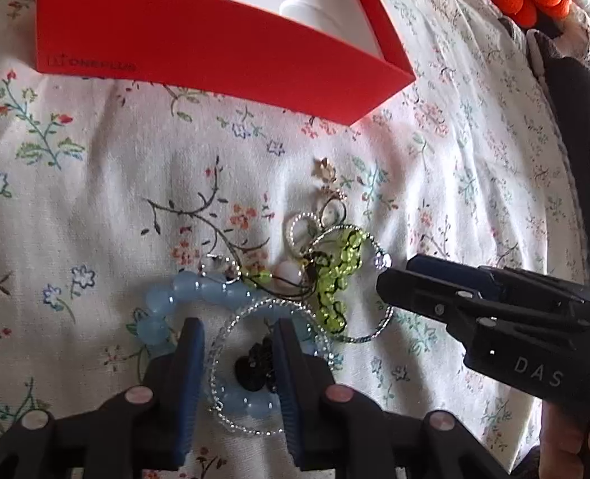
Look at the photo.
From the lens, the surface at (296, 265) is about 0.16 m away.
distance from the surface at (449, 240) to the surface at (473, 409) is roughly 0.13 m
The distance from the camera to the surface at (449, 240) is 0.23 m.
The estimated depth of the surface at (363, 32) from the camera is 0.18 m.
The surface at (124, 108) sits 0.13 m from the camera.
